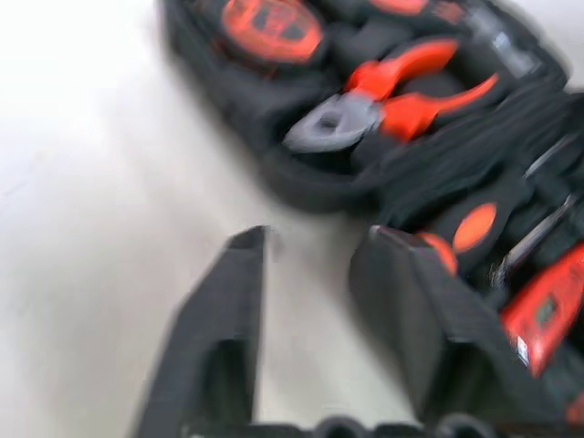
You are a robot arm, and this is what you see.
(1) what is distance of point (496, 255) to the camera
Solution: approx. 0.145 meters
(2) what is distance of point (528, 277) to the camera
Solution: approx. 0.145 meters
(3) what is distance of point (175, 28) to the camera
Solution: approx. 0.154 meters
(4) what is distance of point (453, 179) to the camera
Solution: approx. 0.147 meters
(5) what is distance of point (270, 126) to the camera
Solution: approx. 0.139 meters
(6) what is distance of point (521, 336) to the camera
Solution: approx. 0.123 meters
